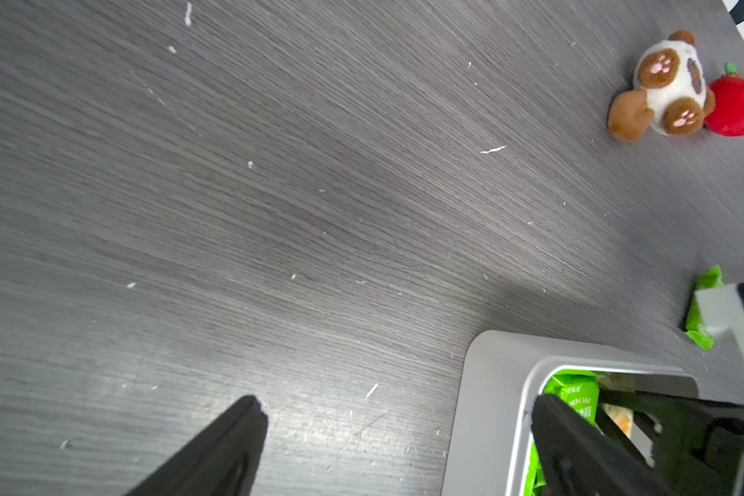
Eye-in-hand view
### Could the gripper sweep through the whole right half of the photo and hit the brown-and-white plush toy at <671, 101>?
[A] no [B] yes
B

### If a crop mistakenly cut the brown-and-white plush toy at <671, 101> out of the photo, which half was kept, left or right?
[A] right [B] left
B

